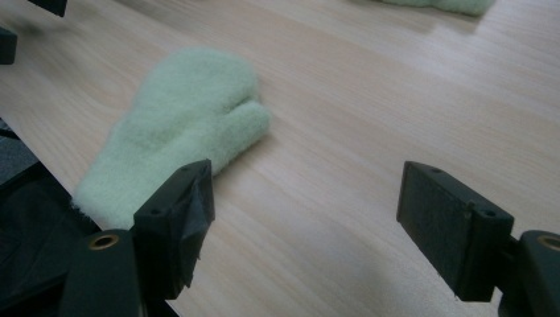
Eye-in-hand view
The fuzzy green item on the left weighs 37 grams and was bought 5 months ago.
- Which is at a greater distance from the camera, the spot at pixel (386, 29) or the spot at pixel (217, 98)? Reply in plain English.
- That would be the spot at pixel (386, 29).
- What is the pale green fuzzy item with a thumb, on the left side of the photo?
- Mitten
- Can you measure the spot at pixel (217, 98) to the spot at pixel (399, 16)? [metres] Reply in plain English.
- The distance is about 0.153 m.
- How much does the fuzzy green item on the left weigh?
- It weighs 37 grams.
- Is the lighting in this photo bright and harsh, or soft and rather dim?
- Soft and rather dim
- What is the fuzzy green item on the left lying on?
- A light wood-grain surface
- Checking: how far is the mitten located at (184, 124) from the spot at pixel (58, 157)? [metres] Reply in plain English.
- approx 0.090 m
